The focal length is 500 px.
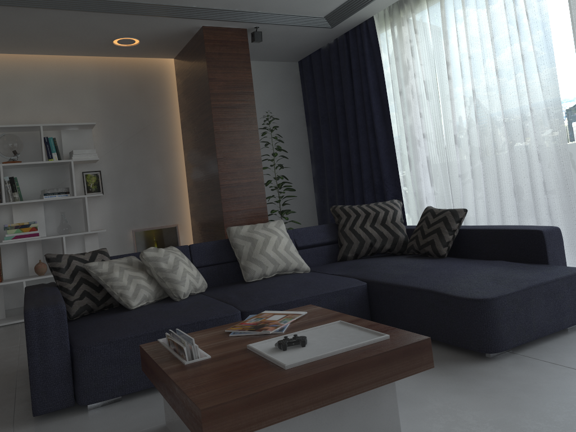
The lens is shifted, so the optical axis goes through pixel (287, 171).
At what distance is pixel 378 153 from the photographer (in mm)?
5061

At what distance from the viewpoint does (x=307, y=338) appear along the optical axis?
5.90 feet

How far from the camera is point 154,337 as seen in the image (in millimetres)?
2388

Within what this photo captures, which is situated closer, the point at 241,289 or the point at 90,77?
the point at 241,289

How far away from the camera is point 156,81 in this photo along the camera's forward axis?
18.4 feet

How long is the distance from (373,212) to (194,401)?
2.78m

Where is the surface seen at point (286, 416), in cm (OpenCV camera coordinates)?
(0, 69, 140)

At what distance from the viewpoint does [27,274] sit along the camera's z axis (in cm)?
484

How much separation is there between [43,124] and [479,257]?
4.02 m

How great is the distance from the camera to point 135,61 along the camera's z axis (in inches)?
217

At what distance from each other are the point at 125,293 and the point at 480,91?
305cm

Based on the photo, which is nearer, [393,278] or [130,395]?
[130,395]

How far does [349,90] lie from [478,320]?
3491 mm

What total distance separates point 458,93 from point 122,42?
3192 mm

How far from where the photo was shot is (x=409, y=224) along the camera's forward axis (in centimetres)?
490

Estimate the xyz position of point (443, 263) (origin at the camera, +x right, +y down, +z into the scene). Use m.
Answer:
(0.98, 0.58, 3.12)

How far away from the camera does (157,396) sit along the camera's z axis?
7.65ft

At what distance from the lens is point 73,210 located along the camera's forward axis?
5.08 m

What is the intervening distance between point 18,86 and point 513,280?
187 inches

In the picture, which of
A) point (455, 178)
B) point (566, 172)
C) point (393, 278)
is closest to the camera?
point (393, 278)

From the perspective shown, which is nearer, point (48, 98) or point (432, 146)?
point (432, 146)

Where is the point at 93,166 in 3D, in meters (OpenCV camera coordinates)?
(-2.04, -0.06, 5.21)

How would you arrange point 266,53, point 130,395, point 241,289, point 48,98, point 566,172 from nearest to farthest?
point 130,395 → point 241,289 → point 566,172 → point 48,98 → point 266,53
